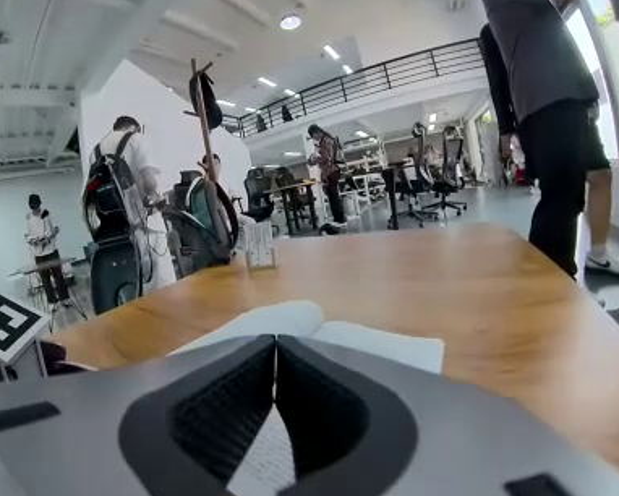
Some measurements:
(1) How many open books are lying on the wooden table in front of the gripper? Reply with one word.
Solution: One
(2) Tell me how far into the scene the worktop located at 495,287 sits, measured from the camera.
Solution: about 393 millimeters
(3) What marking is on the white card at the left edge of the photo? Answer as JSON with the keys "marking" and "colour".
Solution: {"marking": "blocky square marker pattern", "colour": "black"}
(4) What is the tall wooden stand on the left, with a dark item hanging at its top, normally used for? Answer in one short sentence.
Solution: It is normally used for hanging up things such as coats, hats and bags.
